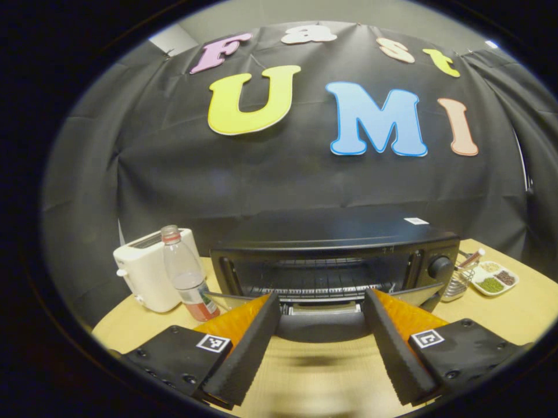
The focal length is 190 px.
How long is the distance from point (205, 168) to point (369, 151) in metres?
0.550

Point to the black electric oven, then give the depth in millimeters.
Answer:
[344, 235], 242 millimeters

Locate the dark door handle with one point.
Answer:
[321,326]

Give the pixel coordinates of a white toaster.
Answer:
(146, 276)

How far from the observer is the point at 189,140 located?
59.5 centimetres

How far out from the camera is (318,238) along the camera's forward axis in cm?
24.0

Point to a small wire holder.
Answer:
[454, 285]

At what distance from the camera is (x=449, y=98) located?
1.321ft

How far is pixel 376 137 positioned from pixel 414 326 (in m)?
0.603

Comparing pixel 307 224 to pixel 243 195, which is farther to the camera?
pixel 243 195

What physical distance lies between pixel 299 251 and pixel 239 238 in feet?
0.339

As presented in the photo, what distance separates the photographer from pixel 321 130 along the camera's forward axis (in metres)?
0.529

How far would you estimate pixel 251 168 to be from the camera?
1.895 feet

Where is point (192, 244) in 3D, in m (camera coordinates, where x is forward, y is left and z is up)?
(0.498, 0.258, -0.113)

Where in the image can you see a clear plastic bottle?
[184, 276]

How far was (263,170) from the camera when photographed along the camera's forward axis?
1.881 ft

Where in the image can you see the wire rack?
(315,277)

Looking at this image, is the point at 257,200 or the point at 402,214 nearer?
the point at 402,214

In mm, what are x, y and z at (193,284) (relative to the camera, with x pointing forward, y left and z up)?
(268, 152, -141)

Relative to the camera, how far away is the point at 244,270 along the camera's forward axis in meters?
0.296

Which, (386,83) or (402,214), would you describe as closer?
(402,214)

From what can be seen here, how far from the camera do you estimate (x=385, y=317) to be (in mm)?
83

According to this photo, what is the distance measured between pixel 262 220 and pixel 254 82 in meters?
0.596
